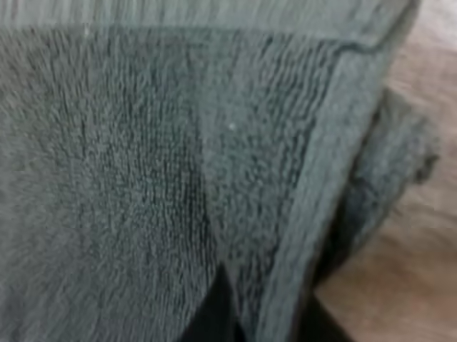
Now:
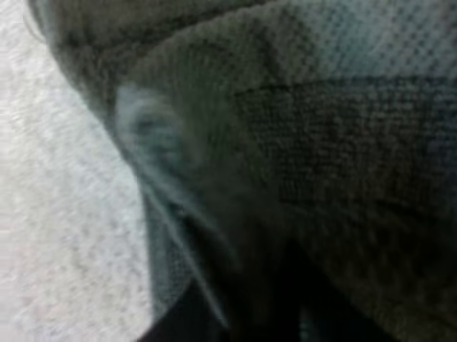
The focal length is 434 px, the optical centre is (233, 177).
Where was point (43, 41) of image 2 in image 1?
out of view
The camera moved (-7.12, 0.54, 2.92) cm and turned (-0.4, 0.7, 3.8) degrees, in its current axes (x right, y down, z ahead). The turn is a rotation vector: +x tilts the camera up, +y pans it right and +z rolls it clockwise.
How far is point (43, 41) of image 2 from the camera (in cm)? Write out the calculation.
In image 1: out of view, so can't triangulate
Estimated depth ≈ 16.5 cm
